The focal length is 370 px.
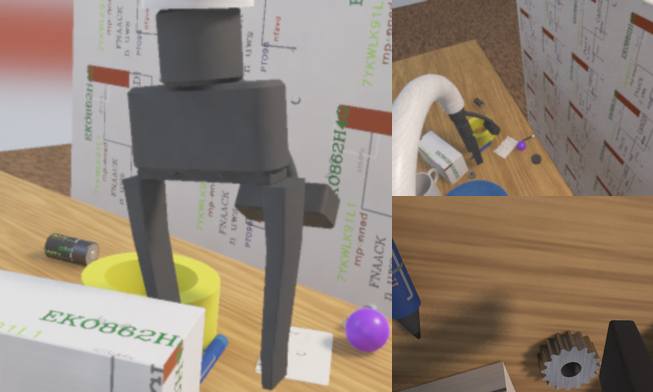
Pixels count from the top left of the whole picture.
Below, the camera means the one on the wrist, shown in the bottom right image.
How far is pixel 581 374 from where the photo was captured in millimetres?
159

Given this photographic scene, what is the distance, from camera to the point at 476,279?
13.7cm

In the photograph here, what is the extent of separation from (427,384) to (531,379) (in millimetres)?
46

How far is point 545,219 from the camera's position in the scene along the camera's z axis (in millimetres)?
128

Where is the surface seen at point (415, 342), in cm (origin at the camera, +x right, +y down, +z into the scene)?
(-4.3, 1.9, 15.0)

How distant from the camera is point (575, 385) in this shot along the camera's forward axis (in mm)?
162

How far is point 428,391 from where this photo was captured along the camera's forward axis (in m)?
0.158

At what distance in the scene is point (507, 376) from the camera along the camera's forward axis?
162mm

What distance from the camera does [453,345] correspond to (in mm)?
153

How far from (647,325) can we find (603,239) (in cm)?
4.9

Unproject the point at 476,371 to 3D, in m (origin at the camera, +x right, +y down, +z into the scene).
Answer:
(-0.019, 0.033, 0.160)

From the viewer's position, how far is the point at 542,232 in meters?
0.130
